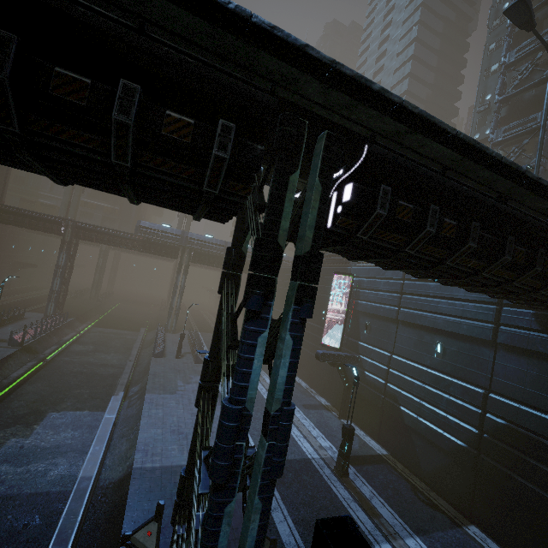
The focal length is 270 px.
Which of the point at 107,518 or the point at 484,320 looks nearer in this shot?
the point at 107,518

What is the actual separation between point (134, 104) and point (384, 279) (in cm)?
1999

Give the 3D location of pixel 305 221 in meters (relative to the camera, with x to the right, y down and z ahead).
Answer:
(0.61, -1.02, 5.32)

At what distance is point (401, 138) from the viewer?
521cm

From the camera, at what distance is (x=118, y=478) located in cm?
1208

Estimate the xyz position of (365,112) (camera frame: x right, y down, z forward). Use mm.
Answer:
(1563, -2766, 4695)

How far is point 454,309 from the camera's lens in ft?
49.7

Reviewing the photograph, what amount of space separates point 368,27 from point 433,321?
71521 mm

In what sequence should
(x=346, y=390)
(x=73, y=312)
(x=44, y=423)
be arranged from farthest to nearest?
(x=73, y=312), (x=346, y=390), (x=44, y=423)

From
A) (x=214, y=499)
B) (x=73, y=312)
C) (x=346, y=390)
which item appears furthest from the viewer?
(x=73, y=312)

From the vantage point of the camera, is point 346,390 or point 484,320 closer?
point 484,320

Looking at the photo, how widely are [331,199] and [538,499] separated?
1456cm

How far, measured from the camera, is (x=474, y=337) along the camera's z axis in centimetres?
1395

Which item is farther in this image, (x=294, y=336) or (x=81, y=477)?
(x=81, y=477)

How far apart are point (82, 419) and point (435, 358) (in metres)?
21.2

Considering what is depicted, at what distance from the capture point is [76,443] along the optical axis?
14281 millimetres

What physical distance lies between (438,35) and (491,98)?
26.5m

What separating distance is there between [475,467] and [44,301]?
5355cm

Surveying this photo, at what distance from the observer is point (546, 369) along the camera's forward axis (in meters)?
11.3

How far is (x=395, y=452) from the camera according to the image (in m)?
17.0

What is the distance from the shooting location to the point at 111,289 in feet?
221

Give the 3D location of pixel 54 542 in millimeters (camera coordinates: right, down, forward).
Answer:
(-6945, 8488, 8664)

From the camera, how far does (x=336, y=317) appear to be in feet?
82.7
